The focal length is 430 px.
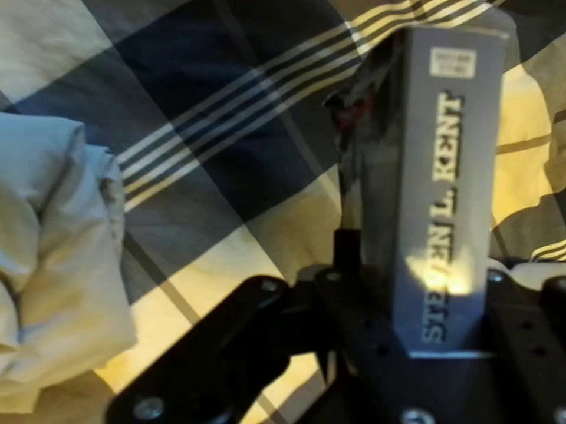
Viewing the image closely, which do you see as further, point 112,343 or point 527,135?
point 527,135

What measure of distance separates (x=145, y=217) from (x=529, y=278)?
38.1 cm

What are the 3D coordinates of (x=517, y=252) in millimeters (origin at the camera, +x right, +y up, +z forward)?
(256, -44, 458)

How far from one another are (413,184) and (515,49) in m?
0.36

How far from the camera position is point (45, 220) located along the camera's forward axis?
0.26 meters

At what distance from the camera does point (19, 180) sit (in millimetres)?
242

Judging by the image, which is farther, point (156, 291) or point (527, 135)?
point (527, 135)

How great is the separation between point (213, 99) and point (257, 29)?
61mm

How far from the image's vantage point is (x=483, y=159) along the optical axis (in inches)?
3.81

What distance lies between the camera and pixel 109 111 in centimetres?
30.7

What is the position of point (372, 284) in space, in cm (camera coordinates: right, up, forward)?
(2.4, -2.0, 11.5)

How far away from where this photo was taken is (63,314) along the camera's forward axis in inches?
11.04

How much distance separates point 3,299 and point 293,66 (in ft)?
0.81

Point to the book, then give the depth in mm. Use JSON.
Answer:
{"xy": [448, 176], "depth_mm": 97}

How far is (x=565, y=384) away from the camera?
7.4 centimetres

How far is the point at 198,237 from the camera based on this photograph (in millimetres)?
347

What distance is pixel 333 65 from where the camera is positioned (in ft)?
1.11

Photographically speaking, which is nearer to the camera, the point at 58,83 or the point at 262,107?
the point at 58,83
